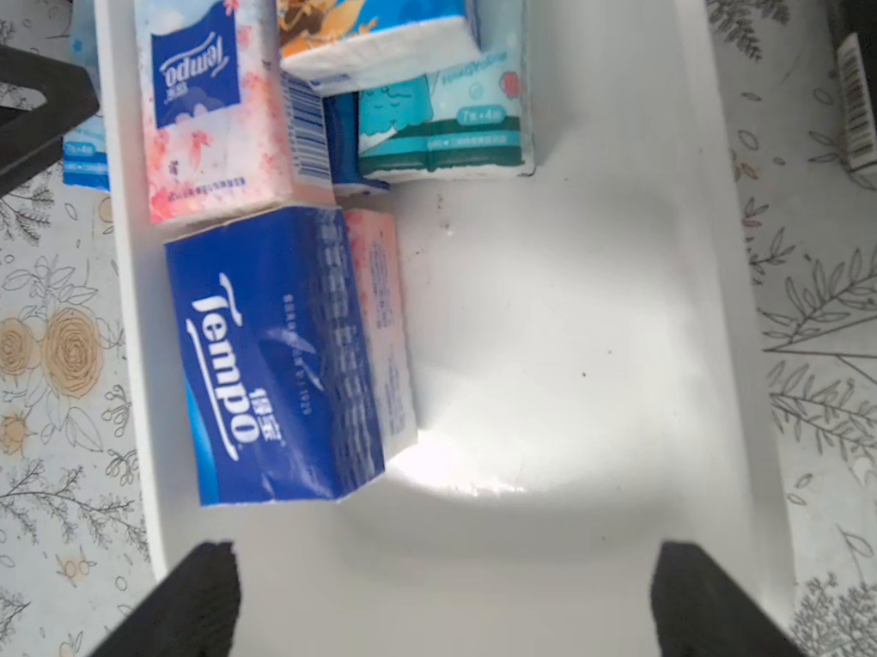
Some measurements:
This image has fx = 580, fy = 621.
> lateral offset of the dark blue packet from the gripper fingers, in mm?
left: 44 mm
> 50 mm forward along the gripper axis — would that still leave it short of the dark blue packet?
yes
